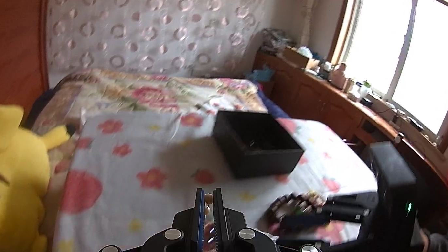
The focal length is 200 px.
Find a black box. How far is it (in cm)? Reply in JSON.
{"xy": [265, 140], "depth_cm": 41.9}
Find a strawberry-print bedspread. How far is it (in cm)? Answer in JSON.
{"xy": [139, 167], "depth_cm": 29.5}
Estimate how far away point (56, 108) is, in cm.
74.1
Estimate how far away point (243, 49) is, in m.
2.133
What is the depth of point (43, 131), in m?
0.592
